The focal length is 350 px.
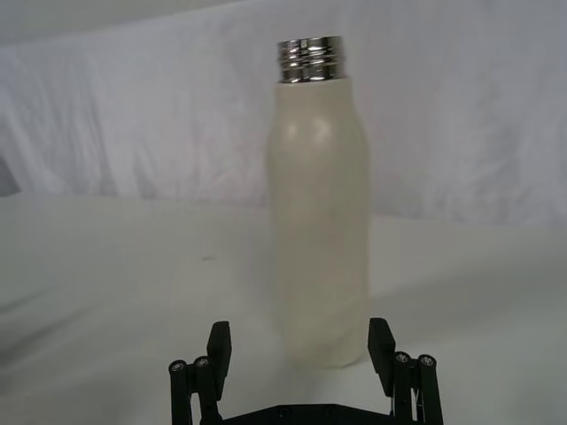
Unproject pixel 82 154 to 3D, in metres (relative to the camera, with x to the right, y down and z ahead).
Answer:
(-0.451, -0.141, 0.765)

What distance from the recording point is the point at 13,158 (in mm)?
857

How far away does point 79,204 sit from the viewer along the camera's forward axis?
73.0 cm

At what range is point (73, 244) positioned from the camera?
550 millimetres

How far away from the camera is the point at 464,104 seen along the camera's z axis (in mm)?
466

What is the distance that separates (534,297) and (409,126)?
10.96 inches

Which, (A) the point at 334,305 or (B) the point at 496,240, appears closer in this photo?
(A) the point at 334,305

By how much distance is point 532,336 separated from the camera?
0.282 metres

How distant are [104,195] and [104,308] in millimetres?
493

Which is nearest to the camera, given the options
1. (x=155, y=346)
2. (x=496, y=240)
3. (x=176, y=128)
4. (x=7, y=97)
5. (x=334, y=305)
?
(x=334, y=305)

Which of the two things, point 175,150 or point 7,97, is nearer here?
point 175,150

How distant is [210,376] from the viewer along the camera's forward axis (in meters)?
0.145

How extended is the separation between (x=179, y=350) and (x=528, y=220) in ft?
1.634

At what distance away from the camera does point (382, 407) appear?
0.238 meters

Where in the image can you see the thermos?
[321,213]

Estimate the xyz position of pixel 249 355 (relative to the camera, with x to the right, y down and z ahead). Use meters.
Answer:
(-0.032, 0.117, 0.297)

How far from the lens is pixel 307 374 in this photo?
271 millimetres

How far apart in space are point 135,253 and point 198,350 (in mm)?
243
